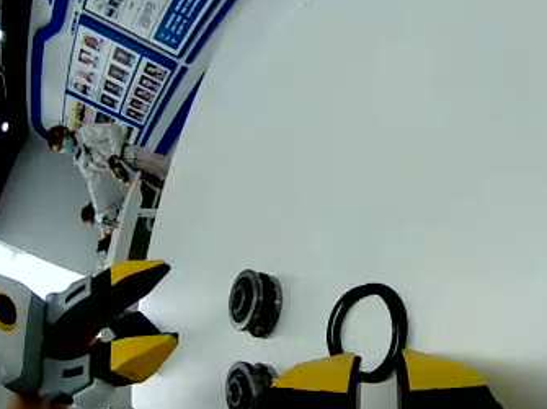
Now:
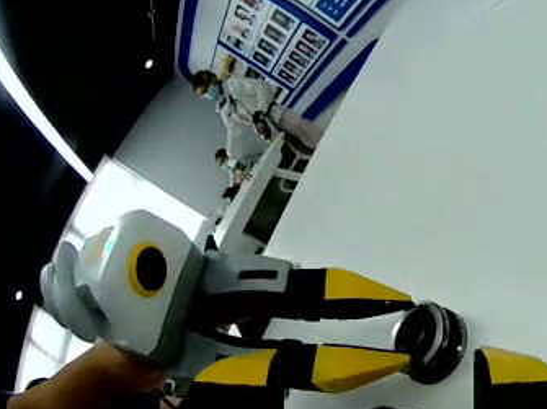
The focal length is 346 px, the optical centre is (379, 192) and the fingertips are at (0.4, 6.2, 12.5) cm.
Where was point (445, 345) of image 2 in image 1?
[261, 300]
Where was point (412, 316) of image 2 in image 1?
[236, 286]
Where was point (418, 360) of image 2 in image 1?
[246, 318]
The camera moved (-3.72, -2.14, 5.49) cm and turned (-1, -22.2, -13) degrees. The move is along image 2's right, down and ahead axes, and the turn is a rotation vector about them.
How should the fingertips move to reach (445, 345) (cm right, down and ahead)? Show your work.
Same point in image 1: (261, 300)
Lens distortion: too large to triangulate
Depth by eye ≈ 15.2 cm
Right of the camera ≈ 3.2 cm
Down from the camera ≈ 7.4 cm
Offset = (right, down, depth) − fingertips = (3.2, 7.4, 15.2) − (0.4, 6.2, 12.5) = (2.8, 1.2, 2.7) cm
Would the fingertips close on that exact spot? no
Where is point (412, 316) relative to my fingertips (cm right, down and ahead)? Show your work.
Same point in image 1: (236, 286)
Lens distortion: significant, but it mostly cancels in the depth
With the camera's turn undone = (236, 286) rotated by (1, 22.2, 13) degrees = (362, 255)
Shift in y = 255 − 316 = -61 px
Pixels from centre = 255 − 192 = 63 px
Depth = (focal length × move down − pixels from centre × move ahead) ÷ shift = (346 × (-2.14) − 63 × 5.49) ÷ (-61) = (-740.44 − 345.87) ÷ (-61) = -1086.31 ÷ (-61) = 17.8 cm
Right of the camera ≈ 1.8 cm
Down from the camera ≈ 6.8 cm
Offset = (right, down, depth) − fingertips = (1.8, 6.8, 17.8) − (0.4, 6.2, 12.5) = (1.4, 0.6, 5.3) cm
Would the fingertips close on that exact spot? no
